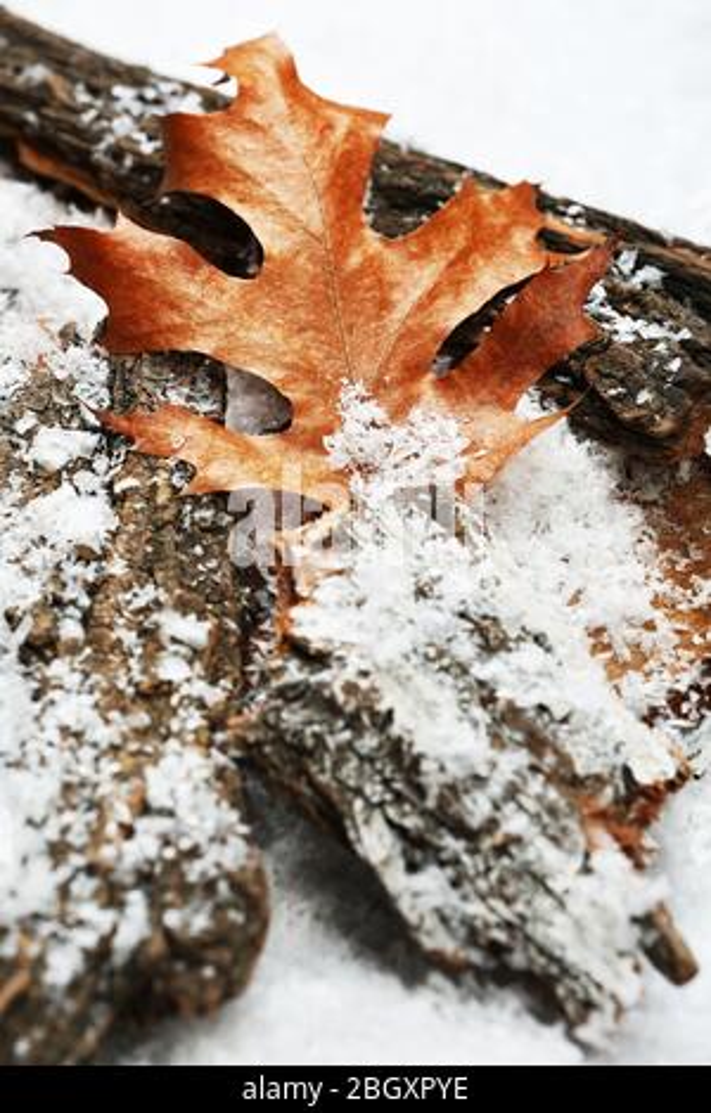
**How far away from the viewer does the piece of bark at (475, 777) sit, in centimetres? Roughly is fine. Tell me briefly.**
The range from the camera to the piece of bark at (475, 777) is 30cm.

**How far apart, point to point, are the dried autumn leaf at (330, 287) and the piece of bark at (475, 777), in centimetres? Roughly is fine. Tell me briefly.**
The dried autumn leaf at (330, 287) and the piece of bark at (475, 777) are 11cm apart.

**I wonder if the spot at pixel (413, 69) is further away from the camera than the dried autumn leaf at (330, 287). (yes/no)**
yes

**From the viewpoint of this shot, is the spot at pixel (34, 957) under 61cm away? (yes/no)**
yes

